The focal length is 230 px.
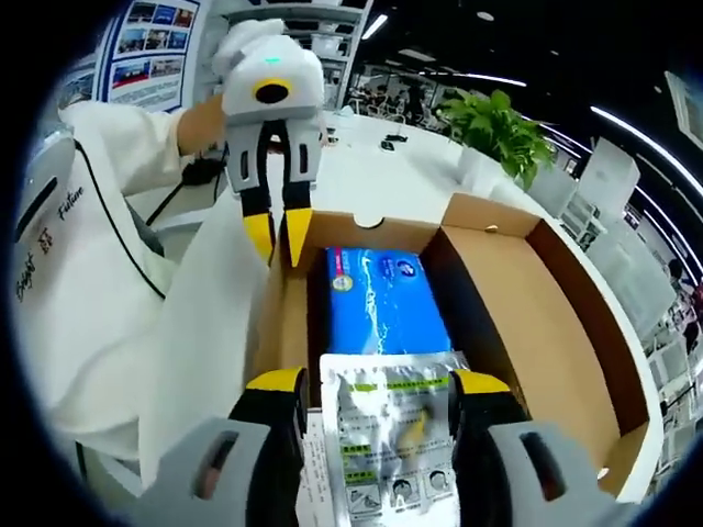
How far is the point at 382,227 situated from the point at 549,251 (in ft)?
0.723

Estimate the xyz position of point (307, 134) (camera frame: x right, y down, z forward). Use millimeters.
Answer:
(-51, -107, 160)

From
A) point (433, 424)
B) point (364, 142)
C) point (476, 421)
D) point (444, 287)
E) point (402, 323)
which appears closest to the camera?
point (476, 421)

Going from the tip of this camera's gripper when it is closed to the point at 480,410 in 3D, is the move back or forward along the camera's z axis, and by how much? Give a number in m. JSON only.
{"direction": "back", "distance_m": 0.062}

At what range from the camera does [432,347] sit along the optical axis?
0.525ft

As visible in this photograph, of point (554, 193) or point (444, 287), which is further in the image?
point (554, 193)

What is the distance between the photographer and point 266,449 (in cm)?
4.5

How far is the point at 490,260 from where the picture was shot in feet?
0.674

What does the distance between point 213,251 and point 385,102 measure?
526.0cm

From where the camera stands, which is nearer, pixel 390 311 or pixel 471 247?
pixel 390 311

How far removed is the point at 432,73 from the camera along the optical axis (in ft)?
12.675

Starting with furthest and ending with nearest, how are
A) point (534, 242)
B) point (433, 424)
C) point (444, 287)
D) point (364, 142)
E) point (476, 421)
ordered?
point (364, 142) → point (534, 242) → point (444, 287) → point (433, 424) → point (476, 421)

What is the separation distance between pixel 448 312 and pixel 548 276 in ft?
0.487

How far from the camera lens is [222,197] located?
337 mm

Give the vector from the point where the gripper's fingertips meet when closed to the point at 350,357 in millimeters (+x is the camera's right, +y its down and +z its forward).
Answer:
(-24, 2, 11)

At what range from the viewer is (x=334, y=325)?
0.524ft

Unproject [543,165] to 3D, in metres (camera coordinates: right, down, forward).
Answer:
(0.504, -0.299, 0.488)

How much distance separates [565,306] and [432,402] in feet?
0.631

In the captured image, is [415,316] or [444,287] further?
[444,287]

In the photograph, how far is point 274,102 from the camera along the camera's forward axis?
119 mm

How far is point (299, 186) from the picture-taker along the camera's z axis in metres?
0.164

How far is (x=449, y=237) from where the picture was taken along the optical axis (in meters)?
0.214

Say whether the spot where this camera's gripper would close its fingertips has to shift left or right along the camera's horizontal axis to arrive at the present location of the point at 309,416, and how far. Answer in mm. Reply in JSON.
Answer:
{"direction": "left", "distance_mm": 44}

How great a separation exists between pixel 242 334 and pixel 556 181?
1.984m

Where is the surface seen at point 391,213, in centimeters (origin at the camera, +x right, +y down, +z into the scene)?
(3.7, -9.6, 40.7)

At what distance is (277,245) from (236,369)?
11.7 cm

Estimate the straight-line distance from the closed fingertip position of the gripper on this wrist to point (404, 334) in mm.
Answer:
38
